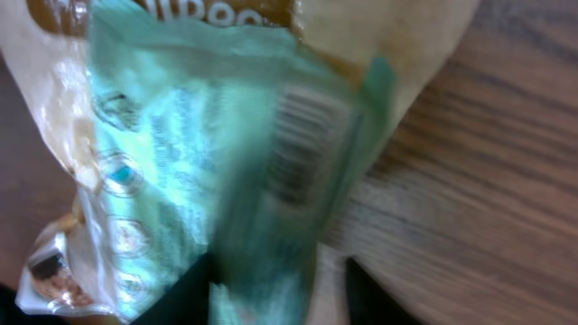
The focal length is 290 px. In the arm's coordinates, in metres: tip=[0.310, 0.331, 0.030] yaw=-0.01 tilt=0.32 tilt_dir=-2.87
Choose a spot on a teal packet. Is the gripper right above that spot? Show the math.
Teal packet: pixel (241, 135)
Where the gripper would land: (285, 268)
Error right in the image ≈ -0.008 m
Error up in the image ≈ 0.049 m
Image right, in the arm's axes = (cos(yaw), sin(yaw)) = (cos(-0.01), sin(-0.01)) = (1.000, -0.010)
Image up, in the arm's axes = (-sin(yaw), cos(yaw)) = (0.010, 1.000)
Move = error right · image right + error up · image up = -0.008 · (1.000, -0.010) + 0.049 · (0.010, 1.000) = (-0.008, 0.049) m
New position = tip + move = (0.310, 0.331) + (-0.008, 0.049) = (0.302, 0.380) m
Distance to move = √((-0.008)² + 0.049²) = 0.050 m
Lined up (within 0.02 m)? 0.050 ≥ 0.02, so no
